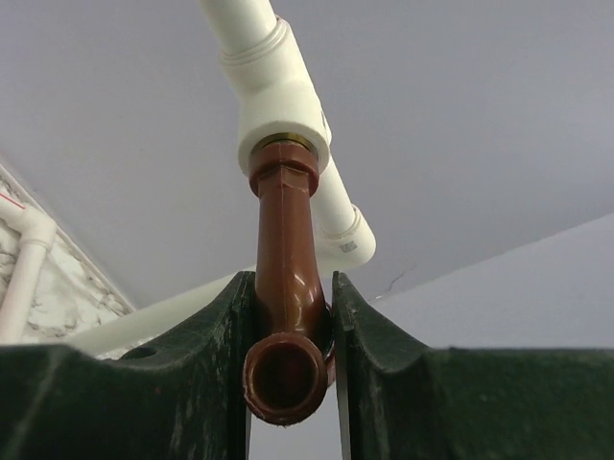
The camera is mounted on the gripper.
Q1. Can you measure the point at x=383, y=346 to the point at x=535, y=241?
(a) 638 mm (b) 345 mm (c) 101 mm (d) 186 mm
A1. a

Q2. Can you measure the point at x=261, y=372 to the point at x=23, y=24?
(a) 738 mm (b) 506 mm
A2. b

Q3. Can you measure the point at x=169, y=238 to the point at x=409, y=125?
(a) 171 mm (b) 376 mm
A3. b

